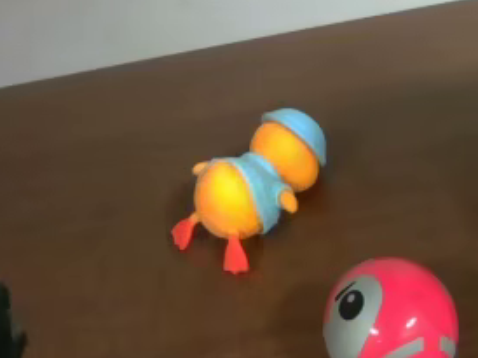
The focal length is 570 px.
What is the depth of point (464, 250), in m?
0.319
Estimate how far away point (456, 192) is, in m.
0.362
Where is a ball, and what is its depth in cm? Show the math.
Position in the image: (389, 322)
Opposite edges: (323, 329), (457, 329)
Apparent span = 457 − 323 = 134 px
Real span ≈ 5.6 cm
Distance = focal length × real span / apparent span = 570 × 5.6 / 134 = 23.8 cm
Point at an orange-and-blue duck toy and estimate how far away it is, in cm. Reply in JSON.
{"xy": [246, 185], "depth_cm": 33.5}
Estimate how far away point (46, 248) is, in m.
0.385
